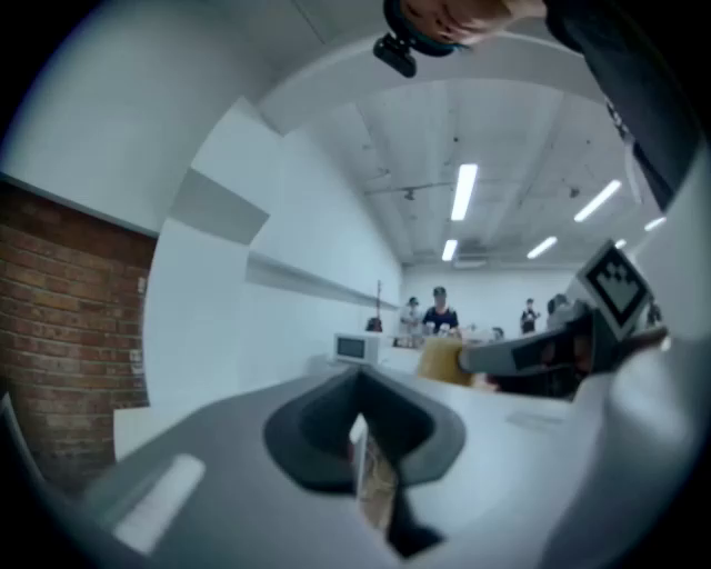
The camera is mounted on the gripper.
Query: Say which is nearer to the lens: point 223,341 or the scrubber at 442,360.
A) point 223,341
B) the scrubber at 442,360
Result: B
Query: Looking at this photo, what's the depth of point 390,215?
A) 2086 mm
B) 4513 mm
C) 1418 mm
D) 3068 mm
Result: D
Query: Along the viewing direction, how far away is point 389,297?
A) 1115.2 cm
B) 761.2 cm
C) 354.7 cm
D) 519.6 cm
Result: C
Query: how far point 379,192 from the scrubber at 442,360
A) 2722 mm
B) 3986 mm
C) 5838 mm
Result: A
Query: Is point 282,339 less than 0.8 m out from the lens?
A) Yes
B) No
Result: B
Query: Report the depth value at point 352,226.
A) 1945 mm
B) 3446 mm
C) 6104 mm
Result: A
